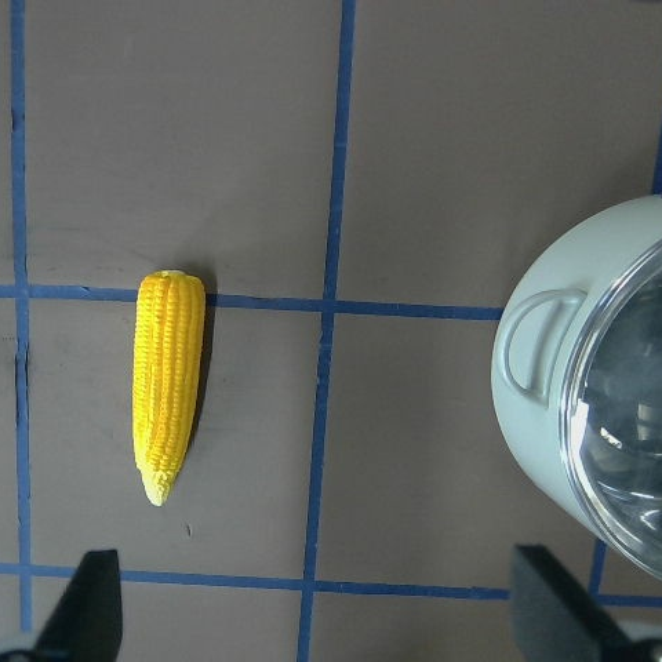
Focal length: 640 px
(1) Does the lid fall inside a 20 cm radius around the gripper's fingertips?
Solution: no
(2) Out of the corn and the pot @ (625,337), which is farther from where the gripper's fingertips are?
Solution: pot
